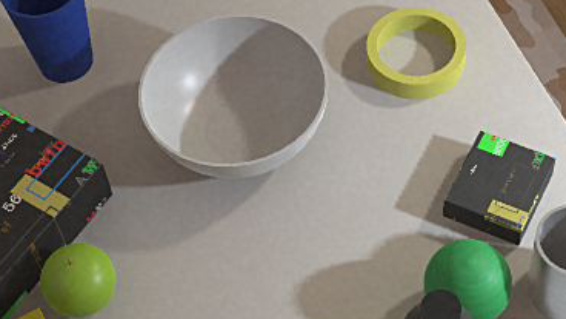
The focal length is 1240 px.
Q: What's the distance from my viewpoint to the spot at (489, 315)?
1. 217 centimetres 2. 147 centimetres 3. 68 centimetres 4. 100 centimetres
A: 4.
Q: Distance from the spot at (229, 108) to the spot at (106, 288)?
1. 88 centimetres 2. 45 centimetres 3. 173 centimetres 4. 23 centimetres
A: 4.
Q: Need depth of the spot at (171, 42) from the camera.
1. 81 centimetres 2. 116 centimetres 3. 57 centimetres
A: 2.
